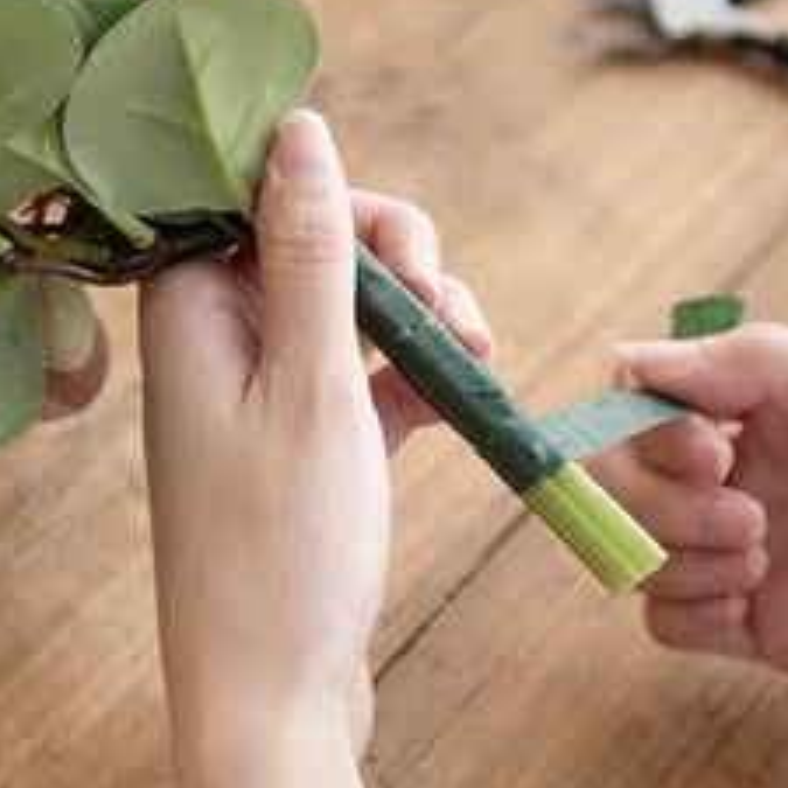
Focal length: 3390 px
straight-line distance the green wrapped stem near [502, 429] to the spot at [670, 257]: 0.17m.
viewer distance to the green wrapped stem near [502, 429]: 0.71m.
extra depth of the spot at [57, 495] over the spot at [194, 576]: 0.13m.
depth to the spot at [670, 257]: 0.86m.
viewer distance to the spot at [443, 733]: 0.76m.
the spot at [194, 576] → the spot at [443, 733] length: 0.10m.
